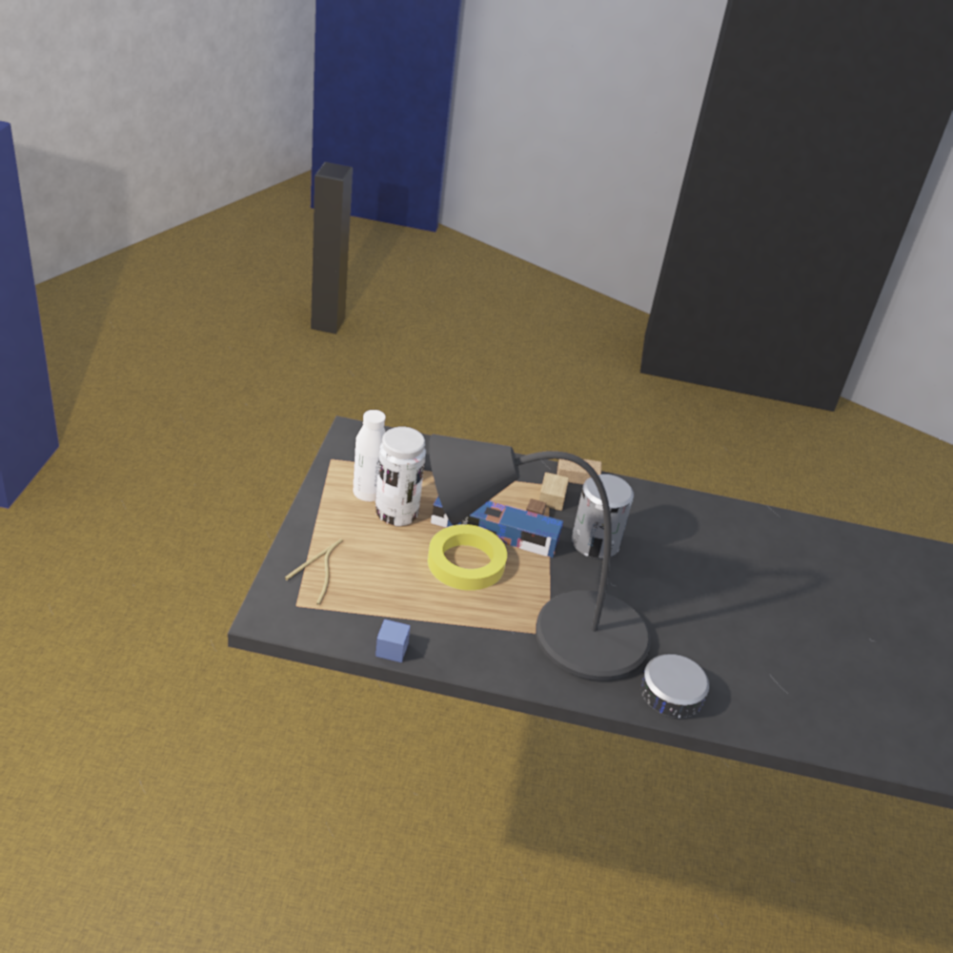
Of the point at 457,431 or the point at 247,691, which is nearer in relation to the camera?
the point at 247,691

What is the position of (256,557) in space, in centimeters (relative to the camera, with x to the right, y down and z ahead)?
(-55.9, 20.5, 283.3)

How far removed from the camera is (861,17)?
293.0cm

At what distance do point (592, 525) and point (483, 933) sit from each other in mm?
948

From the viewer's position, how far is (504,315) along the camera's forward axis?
3900 millimetres

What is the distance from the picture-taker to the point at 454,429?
3.351 m

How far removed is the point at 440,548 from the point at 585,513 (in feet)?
0.716

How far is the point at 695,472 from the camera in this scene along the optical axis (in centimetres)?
332.6

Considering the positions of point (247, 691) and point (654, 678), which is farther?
point (247, 691)

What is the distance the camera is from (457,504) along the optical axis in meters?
1.320

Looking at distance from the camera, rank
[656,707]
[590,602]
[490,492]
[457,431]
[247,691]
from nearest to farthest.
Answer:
1. [490,492]
2. [656,707]
3. [590,602]
4. [247,691]
5. [457,431]

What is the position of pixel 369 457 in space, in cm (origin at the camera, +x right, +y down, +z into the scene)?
(-16.0, -2.8, 165.9)

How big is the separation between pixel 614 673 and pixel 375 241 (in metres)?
3.019

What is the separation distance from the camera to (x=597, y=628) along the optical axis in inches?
60.10

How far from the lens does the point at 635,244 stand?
3.929m

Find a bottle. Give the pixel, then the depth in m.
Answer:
(369, 456), 1.657 m

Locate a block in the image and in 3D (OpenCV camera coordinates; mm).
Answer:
[537, 506], at (93, 46, 1717)

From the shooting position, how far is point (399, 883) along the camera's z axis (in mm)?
2179

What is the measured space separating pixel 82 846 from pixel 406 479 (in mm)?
1118
